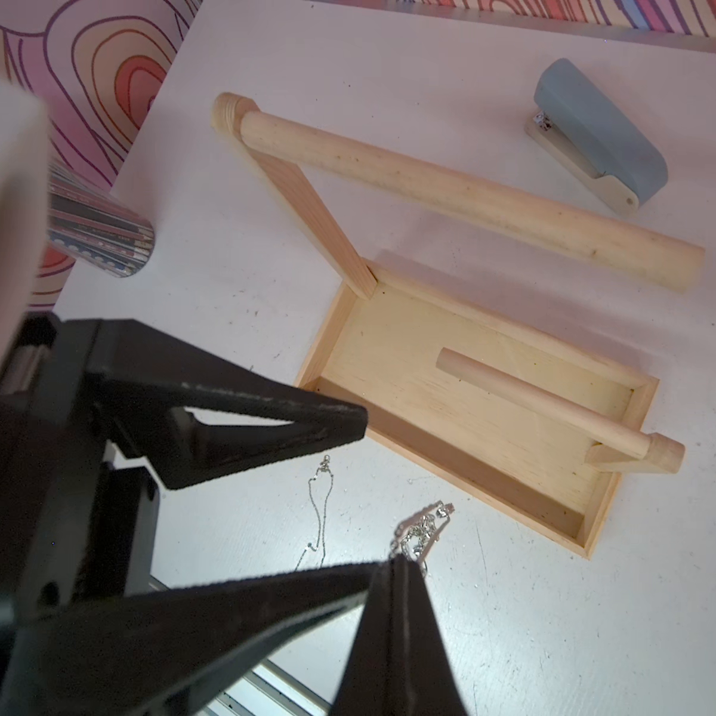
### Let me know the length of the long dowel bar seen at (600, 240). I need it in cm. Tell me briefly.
Estimated 22.8 centimetres.

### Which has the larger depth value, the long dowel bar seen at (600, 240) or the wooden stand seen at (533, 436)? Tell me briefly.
The wooden stand, by depth.

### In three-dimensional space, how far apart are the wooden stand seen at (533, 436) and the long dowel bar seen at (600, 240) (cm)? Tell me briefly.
Roughly 25.3 centimetres.

